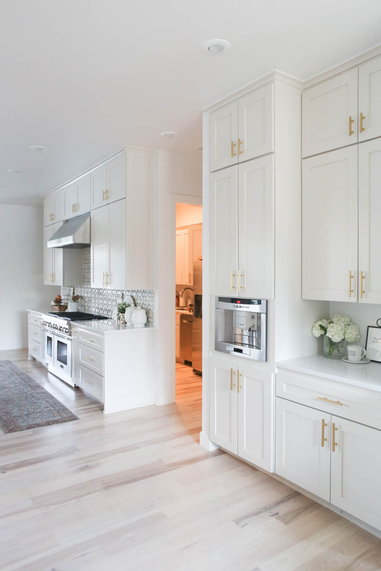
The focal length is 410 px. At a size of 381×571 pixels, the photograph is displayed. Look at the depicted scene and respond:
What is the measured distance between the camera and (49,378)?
552 centimetres

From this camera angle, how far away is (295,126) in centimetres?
282

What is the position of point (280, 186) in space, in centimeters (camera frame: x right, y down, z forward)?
(60, -66, 273)

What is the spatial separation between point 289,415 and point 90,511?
53.2 inches

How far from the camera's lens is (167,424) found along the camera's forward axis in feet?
12.7

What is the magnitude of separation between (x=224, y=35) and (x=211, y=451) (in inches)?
115

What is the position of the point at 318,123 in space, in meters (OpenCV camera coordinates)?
(0.86, -1.08, 2.74)

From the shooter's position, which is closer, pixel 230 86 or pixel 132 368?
pixel 230 86

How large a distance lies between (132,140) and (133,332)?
6.39ft

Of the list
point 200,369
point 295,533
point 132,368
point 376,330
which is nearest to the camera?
point 295,533

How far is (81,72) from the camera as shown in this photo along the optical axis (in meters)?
2.68

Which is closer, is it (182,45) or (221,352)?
(182,45)

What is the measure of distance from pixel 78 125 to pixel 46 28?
1.42m

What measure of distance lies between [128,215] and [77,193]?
1489mm

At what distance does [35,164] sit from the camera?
4.83m

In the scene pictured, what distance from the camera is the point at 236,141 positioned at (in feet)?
9.77

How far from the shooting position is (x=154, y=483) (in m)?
2.78

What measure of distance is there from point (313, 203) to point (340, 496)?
181 cm

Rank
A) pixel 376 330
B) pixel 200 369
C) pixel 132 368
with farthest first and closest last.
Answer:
pixel 200 369 → pixel 132 368 → pixel 376 330

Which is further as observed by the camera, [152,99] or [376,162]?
[152,99]

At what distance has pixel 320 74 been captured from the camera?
2715 millimetres

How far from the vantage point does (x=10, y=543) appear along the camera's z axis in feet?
7.11

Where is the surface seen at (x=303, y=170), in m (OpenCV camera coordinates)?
(0.78, -0.80, 2.84)
